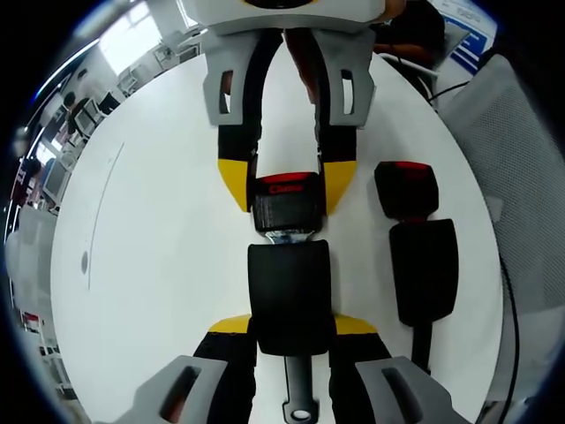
**Question:** What distance is point (246, 201) from the camera at in mm? A rough figure will do. Use a full sentence.
**Answer:** In camera coordinates, point (246, 201) has a depth of 137 mm.

**Question:** Distance of point (377, 322) from the lens in mm? A rough figure will do. Use a full sentence.
**Answer:** The distance from the camera to point (377, 322) comes out to 119 mm.

**Question:** Point (395, 95) further away than point (139, 284)?
**Answer:** yes

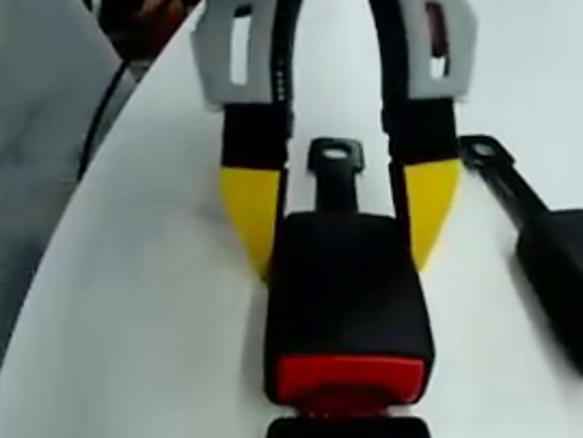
**Question:** What distance is point (337, 50) from the camera at in mm? A rough figure will do. Use a full sentence.
**Answer:** In camera coordinates, point (337, 50) has a depth of 360 mm.

**Question:** Distance of point (223, 175) from the lens in mm? A rough figure will do. Use a full sentence.
**Answer:** The distance from the camera to point (223, 175) comes out to 157 mm.

**Question:** Point (121, 253) further away than point (335, 63)?
**Answer:** no

